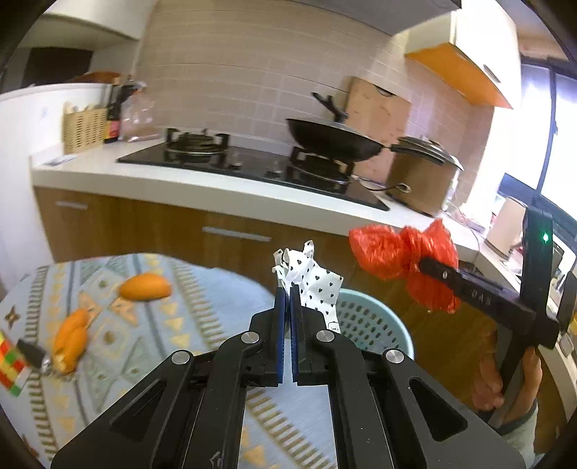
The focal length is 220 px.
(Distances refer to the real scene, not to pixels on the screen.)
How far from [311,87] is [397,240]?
0.851m

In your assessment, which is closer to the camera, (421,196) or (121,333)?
(121,333)

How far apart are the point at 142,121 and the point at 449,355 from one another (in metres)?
1.521

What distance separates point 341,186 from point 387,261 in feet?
1.361

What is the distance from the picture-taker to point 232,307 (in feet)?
0.997

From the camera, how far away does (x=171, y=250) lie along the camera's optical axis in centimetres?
46.7

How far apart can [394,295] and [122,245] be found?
30.55 inches

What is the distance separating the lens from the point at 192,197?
1.294 ft

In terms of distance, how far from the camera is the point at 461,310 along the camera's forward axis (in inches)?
22.28

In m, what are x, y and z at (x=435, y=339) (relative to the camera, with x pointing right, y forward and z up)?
(0.568, 0.648, -0.384)

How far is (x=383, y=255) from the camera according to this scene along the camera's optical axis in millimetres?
217

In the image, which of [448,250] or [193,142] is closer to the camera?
[448,250]

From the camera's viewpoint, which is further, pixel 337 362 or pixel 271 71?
pixel 271 71

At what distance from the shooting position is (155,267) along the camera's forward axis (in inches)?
12.53

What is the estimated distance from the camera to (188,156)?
0.524m

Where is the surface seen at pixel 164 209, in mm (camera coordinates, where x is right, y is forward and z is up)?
(-259, 411, 63)

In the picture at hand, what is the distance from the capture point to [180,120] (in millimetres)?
796

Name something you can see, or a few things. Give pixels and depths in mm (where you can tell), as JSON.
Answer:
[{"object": "lidded wok", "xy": [335, 139], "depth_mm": 528}, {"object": "puzzle cube", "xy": [11, 364]}, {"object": "kitchen counter", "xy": [202, 188], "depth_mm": 387}, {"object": "crumpled paper wrapper", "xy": [317, 285], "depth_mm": 163}, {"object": "cutting board", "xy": [379, 108], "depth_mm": 803}, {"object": "round table", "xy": [188, 289], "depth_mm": 303}]
